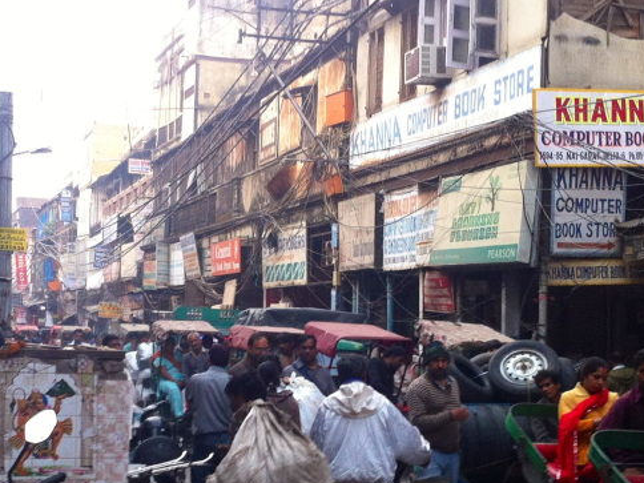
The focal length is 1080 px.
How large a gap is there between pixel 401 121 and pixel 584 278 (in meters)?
7.13

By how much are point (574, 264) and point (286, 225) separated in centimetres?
1386

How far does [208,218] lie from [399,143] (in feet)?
58.8

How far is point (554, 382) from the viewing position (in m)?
10.4

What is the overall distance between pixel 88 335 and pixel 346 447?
1614cm

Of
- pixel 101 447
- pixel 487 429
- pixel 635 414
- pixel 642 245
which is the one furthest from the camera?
pixel 642 245

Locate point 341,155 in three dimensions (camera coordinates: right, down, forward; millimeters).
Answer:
(456, -2050, 26285)

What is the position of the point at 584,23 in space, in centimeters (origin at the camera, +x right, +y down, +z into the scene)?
(416, -344, 1769)

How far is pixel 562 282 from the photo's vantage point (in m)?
16.9

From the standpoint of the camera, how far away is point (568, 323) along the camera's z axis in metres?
19.5

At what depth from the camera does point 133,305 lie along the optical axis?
2048 inches

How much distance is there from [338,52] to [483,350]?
15147 millimetres

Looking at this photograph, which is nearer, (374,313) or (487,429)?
(487,429)

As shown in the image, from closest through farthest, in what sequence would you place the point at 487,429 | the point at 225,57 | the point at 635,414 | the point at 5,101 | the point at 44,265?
the point at 635,414 → the point at 487,429 → the point at 5,101 → the point at 225,57 → the point at 44,265

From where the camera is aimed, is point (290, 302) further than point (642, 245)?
Yes

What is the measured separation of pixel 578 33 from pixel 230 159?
70.8 feet

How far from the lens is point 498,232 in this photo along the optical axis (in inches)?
702

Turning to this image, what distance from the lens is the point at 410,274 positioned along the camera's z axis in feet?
77.8

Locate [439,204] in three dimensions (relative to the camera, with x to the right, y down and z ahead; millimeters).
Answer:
(2190, -679, 20412)

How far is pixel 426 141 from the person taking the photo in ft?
70.4

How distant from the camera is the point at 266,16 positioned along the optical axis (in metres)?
41.5

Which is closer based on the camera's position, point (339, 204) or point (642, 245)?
point (642, 245)

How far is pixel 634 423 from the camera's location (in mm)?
7650
